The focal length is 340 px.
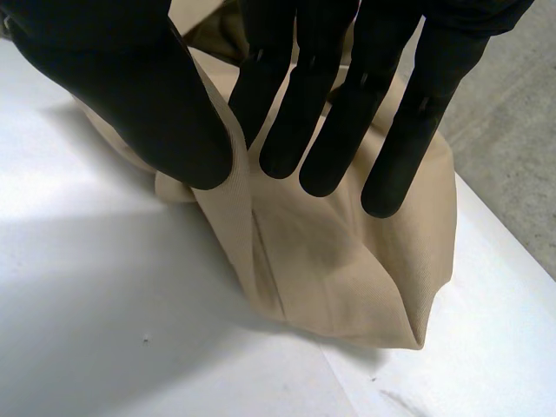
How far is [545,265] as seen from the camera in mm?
542

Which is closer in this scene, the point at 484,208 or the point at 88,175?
the point at 88,175

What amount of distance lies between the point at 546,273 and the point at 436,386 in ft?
1.49

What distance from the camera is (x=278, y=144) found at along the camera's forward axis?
13.7cm

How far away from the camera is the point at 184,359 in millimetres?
124

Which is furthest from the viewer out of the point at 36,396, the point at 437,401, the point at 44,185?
the point at 437,401

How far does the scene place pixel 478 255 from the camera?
1.305 feet

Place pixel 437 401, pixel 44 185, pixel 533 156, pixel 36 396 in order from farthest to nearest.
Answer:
pixel 533 156
pixel 437 401
pixel 44 185
pixel 36 396

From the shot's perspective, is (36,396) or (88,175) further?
(88,175)

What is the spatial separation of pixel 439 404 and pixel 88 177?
0.720 ft

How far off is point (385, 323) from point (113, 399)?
12.6cm

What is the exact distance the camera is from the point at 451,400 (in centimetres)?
20.4

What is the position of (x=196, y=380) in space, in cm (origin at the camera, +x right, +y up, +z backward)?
(-2.8, -6.3, -12.2)

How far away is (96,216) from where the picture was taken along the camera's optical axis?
0.451 ft

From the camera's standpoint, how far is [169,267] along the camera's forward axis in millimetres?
142

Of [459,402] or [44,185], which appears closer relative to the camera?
[44,185]

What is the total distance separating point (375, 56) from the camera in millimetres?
118

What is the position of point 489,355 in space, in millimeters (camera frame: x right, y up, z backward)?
(167, -117, -264)

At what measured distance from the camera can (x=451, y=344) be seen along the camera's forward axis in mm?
241

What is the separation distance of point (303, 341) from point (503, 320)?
0.26m

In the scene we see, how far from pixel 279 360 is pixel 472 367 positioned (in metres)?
0.17

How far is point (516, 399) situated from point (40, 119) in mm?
346

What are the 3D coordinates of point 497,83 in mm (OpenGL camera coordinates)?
(375, 205, -571)
